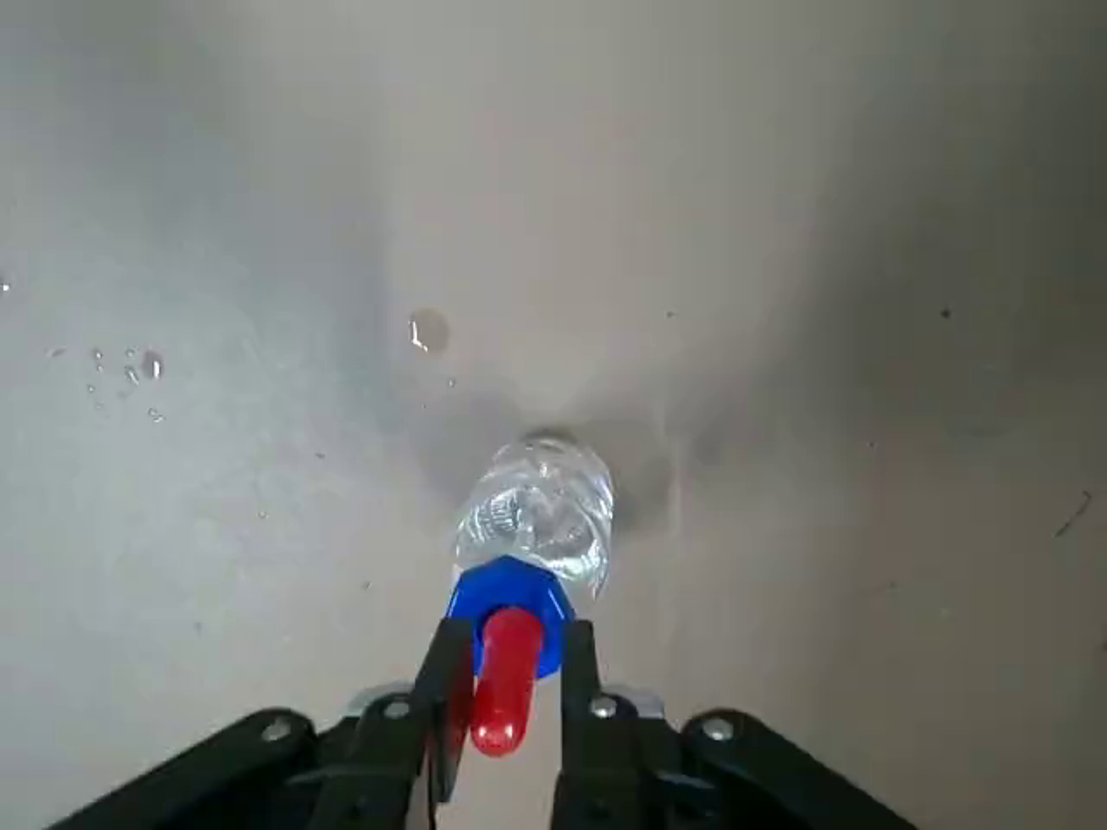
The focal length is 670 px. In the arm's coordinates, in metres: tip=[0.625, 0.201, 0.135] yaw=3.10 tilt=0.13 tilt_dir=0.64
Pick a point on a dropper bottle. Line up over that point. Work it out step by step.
Dropper bottle: at (528, 510)
Going straight down, the gripper lands at: (519, 652)
Gap right in the picture ≈ -0.007 m
Gap up in the picture ≈ 0.013 m
Picture right, in the arm's axes = (cos(yaw), sin(yaw)) = (cos(3.10), sin(3.10)) = (-0.999, 0.042)
Picture up, in the arm's axes = (-sin(yaw), cos(yaw)) = (-0.042, -0.999)
Move = gap right * picture right + gap up * picture up = -0.007 * (-0.999, 0.042) + 0.013 * (-0.042, -0.999) = (0.006, -0.013) m
New position = tip + move = (0.625, 0.201) + (0.006, -0.013) = (0.631, 0.188) m
Distance to move = sqrt(0.006^2 + (-0.013)^2) = 0.014 m
Lined up to begin with (within 0.02 m)? 0.014 < 0.02, so yes
